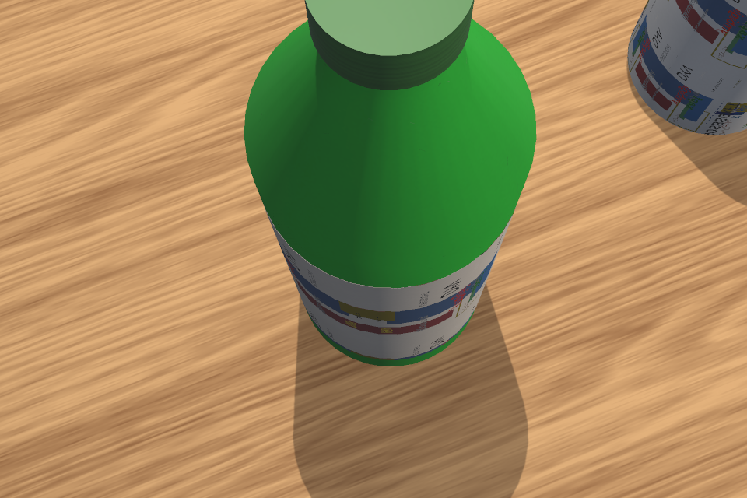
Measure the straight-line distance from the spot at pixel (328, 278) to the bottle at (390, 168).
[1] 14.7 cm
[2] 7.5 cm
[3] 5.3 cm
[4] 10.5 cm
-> 3
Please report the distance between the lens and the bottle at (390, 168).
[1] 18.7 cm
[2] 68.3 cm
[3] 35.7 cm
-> 1
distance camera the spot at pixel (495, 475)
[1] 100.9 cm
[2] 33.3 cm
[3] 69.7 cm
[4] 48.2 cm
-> 2
